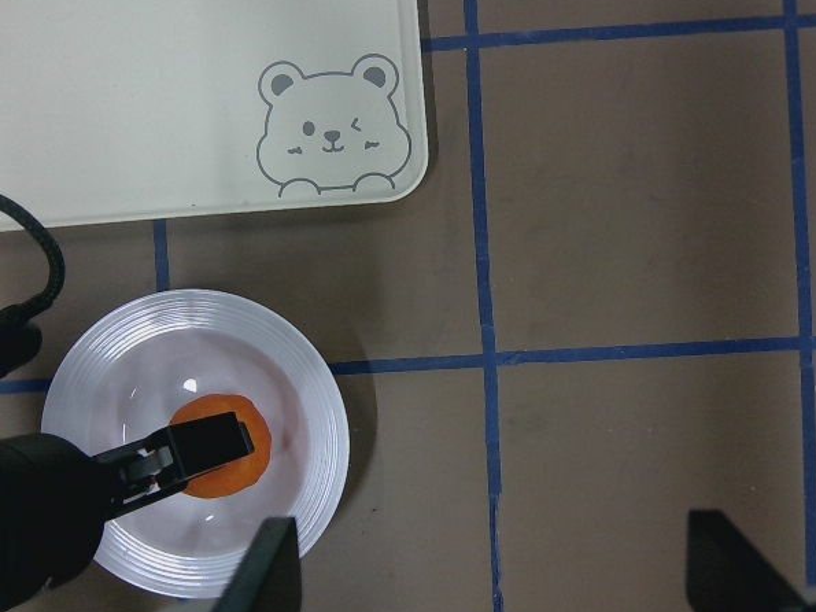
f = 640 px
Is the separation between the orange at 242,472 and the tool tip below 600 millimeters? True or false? True.
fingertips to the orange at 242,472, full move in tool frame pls Left: 146 millimeters, then down: 88 millimeters, then forward: 257 millimeters.
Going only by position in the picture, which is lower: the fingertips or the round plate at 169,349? The fingertips.
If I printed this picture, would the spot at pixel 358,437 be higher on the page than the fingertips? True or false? True.
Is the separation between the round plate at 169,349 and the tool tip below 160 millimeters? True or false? False.
